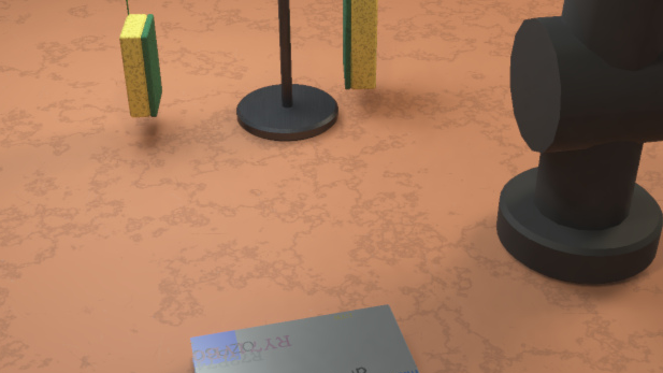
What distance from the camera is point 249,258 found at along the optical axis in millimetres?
753

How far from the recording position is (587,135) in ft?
2.169

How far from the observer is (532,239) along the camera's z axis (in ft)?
2.362

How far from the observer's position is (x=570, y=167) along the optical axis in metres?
0.700

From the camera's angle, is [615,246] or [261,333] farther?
[615,246]

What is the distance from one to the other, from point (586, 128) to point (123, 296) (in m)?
0.373

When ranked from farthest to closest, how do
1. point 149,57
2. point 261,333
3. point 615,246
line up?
point 149,57 > point 615,246 > point 261,333

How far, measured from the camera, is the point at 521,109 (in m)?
0.715

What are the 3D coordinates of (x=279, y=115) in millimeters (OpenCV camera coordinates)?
(-52, -72, 928)

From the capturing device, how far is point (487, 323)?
685mm

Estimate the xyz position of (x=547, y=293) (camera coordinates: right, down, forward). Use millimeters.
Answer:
(169, 84, 712)

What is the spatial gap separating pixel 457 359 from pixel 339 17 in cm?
63.1

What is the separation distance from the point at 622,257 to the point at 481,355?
5.69 inches

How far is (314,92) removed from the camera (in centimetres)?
97.0

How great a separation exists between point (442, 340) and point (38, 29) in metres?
0.720

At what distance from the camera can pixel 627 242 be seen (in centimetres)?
71.0
